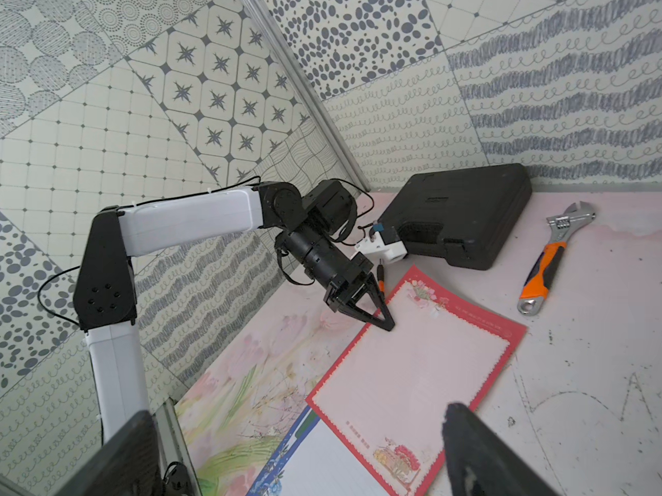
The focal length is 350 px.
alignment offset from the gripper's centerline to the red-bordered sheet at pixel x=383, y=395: 4.7 inches right and 12.5 inches down
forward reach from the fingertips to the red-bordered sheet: 10.7 inches
